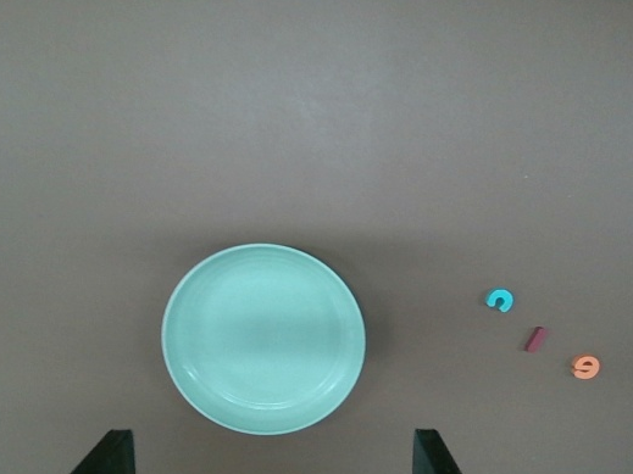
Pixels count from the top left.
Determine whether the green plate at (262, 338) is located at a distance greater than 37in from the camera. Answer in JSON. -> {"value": false}
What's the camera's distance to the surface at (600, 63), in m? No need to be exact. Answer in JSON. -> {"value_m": 0.45}
